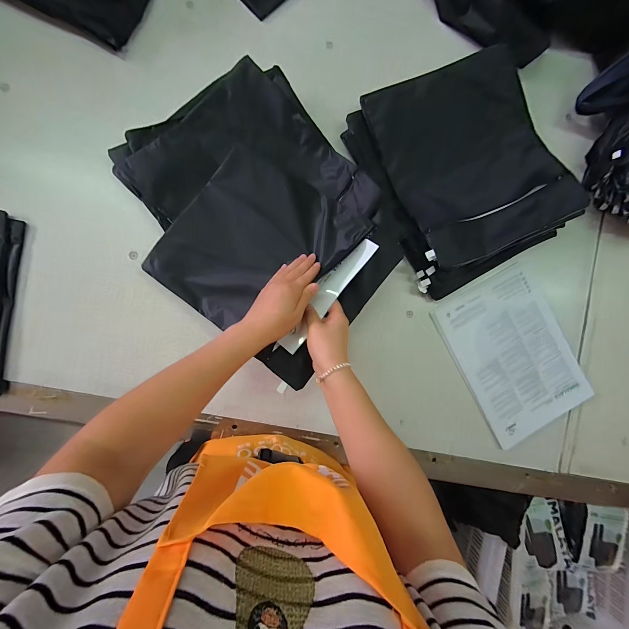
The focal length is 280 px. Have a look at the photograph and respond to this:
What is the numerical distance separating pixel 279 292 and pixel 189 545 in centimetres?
26.4

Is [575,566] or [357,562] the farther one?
[575,566]

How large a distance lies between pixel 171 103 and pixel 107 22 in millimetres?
130

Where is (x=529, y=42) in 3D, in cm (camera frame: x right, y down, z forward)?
(37.5, -47.4, 49.5)

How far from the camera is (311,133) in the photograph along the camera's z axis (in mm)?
472

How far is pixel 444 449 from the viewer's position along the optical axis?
20.32 inches

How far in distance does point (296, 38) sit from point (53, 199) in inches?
19.71

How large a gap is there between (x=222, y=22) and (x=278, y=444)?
713 mm

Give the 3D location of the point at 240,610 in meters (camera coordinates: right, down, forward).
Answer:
(-0.045, 0.179, 0.172)

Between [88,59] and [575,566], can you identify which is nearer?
[88,59]

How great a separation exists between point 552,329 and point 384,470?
45.5 centimetres

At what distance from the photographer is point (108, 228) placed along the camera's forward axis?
46.6 centimetres

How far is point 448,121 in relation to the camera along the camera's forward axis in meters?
0.506

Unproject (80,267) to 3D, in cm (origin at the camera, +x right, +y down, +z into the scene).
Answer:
(-38.1, -7.7, 46.5)

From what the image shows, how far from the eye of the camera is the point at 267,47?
50.5 cm

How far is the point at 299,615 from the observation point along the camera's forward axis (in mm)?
180

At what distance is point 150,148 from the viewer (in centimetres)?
44.8

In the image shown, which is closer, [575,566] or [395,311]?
[395,311]

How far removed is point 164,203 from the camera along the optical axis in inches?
17.97

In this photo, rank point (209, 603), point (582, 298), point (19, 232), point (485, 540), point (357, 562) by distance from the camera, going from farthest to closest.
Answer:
point (485, 540)
point (582, 298)
point (19, 232)
point (357, 562)
point (209, 603)

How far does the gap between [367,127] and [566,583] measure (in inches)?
73.06

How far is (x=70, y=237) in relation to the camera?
46.2cm

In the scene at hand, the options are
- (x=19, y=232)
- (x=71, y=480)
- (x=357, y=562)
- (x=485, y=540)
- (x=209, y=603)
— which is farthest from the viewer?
(x=485, y=540)
